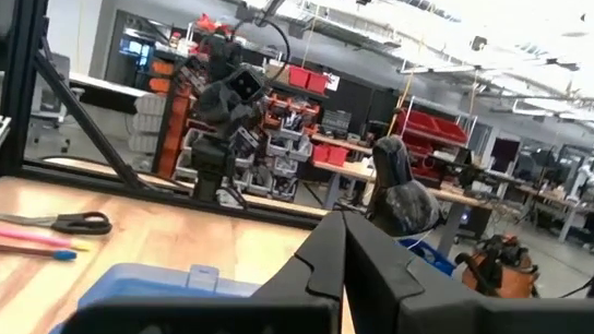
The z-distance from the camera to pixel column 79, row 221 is 53.5 cm.
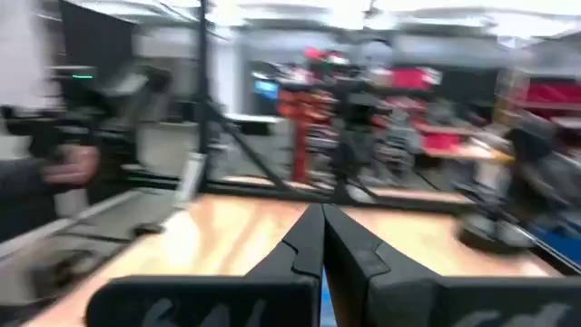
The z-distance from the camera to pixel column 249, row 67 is 420.7 cm.
